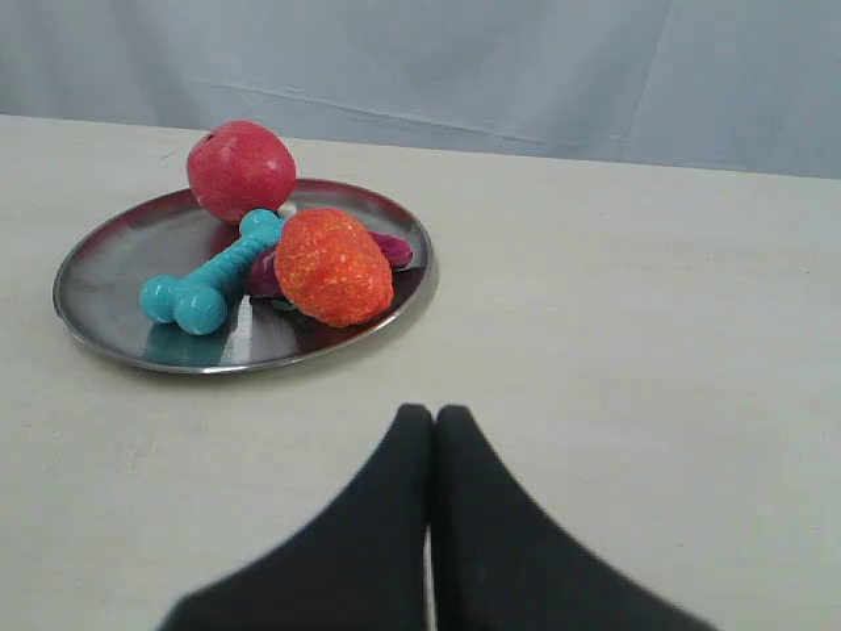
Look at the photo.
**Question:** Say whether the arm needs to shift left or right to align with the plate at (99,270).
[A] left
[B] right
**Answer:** A

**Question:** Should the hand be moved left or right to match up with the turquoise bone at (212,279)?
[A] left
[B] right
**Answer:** A

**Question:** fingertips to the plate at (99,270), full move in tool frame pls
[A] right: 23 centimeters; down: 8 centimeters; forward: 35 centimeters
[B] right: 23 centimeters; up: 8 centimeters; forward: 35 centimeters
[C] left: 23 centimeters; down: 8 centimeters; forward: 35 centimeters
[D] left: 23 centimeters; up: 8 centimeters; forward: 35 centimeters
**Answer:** C

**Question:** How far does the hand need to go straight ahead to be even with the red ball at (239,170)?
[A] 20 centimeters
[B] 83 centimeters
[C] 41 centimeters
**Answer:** C

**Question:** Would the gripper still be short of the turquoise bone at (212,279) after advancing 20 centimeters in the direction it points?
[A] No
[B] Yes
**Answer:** B

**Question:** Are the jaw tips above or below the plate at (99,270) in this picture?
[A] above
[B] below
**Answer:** B

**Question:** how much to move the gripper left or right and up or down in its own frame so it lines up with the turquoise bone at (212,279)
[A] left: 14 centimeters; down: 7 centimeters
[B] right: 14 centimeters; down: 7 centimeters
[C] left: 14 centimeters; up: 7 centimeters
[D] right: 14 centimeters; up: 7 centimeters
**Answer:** A

